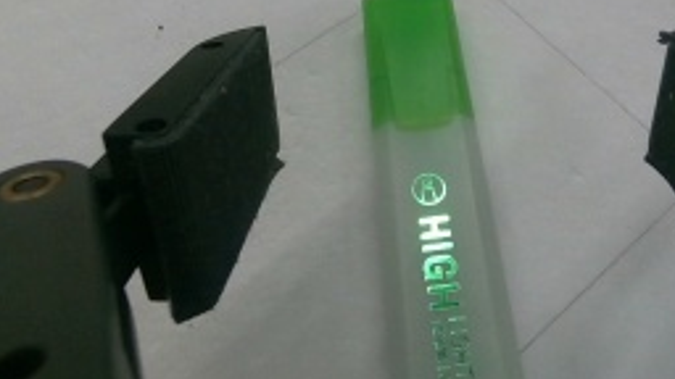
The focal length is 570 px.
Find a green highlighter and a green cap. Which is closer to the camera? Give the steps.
Green highlighter: at (457, 343), depth ~ 11.0 cm
Green cap: at (412, 48), depth ~ 14.2 cm
Comparison: 11.0 < 14.2
Closer: green highlighter
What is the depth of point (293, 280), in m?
0.13
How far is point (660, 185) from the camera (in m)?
0.14
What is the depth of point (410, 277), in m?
0.12
